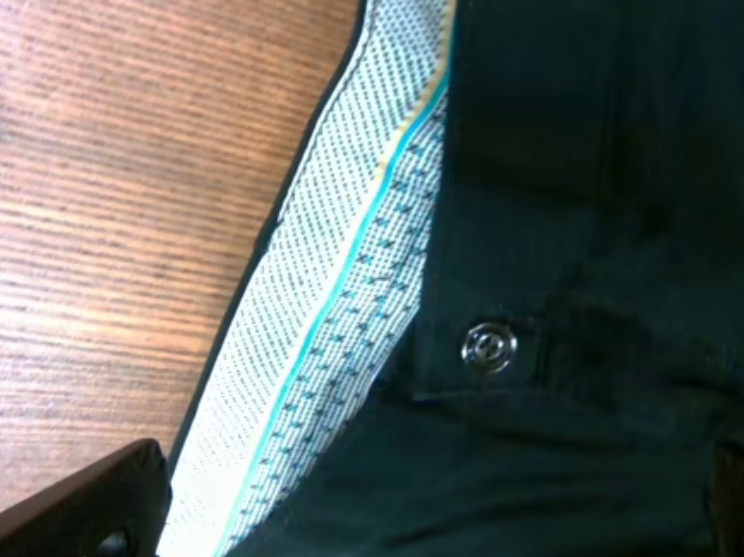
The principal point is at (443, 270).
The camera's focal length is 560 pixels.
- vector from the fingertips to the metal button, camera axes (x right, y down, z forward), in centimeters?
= (1.5, -0.9, 7.1)
